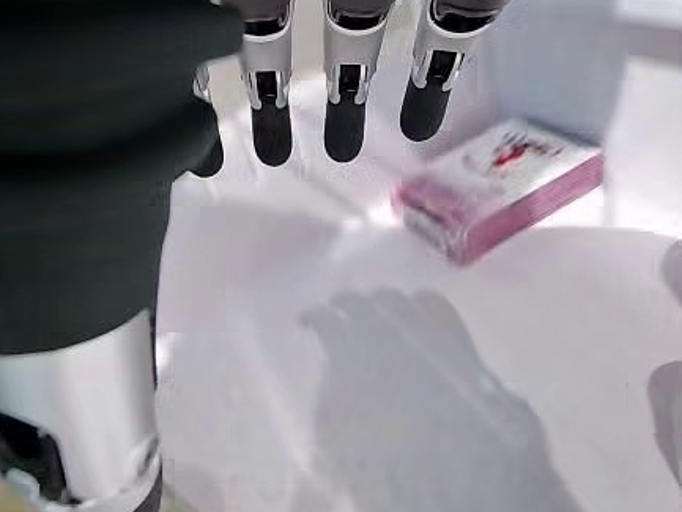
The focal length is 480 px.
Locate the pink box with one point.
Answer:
(500, 186)

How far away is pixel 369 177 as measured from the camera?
30.7 centimetres

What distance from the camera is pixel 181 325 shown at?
27.0cm

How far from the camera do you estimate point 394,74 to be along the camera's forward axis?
29.9 centimetres

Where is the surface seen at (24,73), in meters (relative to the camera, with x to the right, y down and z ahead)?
(-0.028, -0.016, 0.042)

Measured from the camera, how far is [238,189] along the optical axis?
0.937ft

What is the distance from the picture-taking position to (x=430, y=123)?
0.153 m

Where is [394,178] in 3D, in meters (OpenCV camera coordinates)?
(0.033, -0.048, 0.311)

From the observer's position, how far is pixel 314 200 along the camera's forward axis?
299 mm

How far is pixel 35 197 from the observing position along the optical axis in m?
0.048

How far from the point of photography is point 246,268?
0.942ft

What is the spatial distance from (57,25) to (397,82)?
0.914 ft
